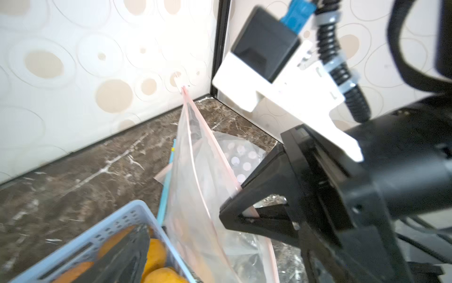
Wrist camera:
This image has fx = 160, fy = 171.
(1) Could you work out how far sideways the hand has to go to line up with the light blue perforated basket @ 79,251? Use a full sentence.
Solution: The horizontal offset in the image from the tool tip to the light blue perforated basket is 0.241 m left.
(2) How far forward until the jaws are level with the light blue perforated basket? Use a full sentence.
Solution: Measured along the approach axis, the fingertips are short of the light blue perforated basket by 0.095 m.
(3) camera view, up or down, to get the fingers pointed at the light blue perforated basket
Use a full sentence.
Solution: Pointing the TCP at the light blue perforated basket means moving it in the image down.
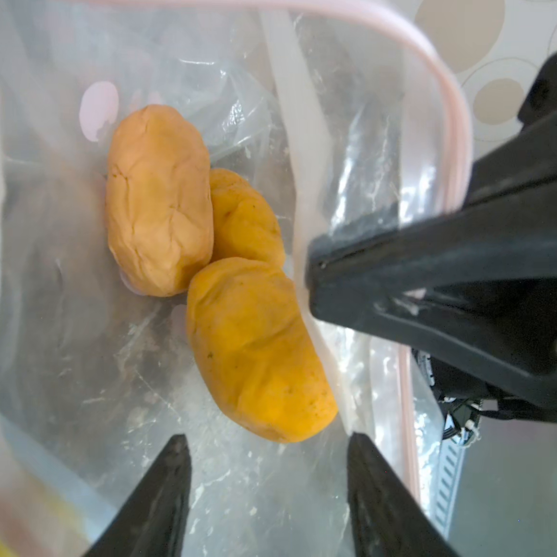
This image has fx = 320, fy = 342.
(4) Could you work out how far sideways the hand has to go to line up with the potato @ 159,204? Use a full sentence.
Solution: The horizontal offset in the image from the tool tip to the potato @ 159,204 is 0.046 m left.
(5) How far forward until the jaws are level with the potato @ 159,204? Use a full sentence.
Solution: Measured along the approach axis, the fingertips are short of the potato @ 159,204 by 0.070 m.
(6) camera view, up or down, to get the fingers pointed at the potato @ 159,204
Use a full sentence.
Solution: Pointing the TCP at the potato @ 159,204 means moving it in the image up.
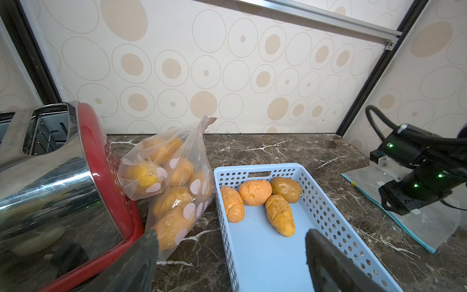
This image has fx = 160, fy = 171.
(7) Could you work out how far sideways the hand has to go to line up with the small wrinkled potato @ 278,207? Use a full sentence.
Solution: The horizontal offset in the image from the tool tip to the small wrinkled potato @ 278,207 is 0.106 m right.
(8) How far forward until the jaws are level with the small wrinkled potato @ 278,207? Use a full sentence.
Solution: Measured along the approach axis, the fingertips are short of the small wrinkled potato @ 278,207 by 0.211 m.
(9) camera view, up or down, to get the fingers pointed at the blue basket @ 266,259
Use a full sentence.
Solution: Pointing the TCP at the blue basket means moving it in the image down.
